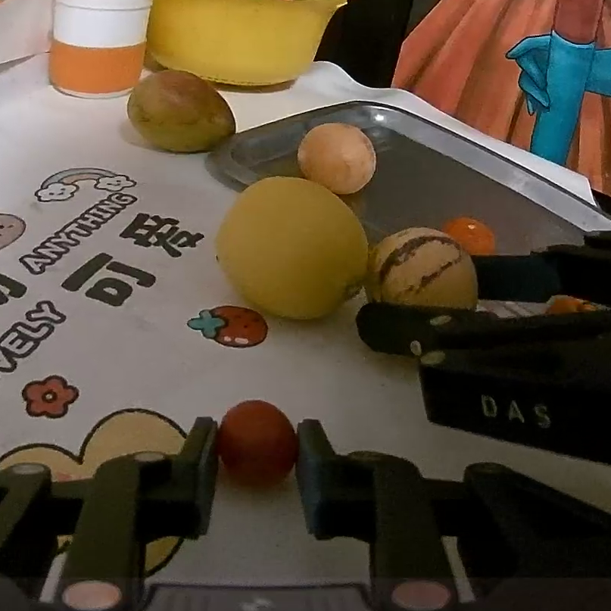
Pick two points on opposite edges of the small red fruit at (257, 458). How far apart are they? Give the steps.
Physical size ≈ 2.6 cm
Endpoints: (257, 400), (257, 490)
Size in pixels = 490 - 400 = 90 px
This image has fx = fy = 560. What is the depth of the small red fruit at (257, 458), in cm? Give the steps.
Distance from the camera = focal length * physical size / size in pixels = 560 * 2.6 / 90 = 16.2 cm
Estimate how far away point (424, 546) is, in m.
0.073
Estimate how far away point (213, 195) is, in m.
0.320
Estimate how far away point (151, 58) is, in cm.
51.4
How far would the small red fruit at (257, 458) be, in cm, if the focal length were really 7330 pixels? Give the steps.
Distance from the camera = focal length * physical size / size in pixels = 7330 * 2.6 / 90 = 211.8 cm
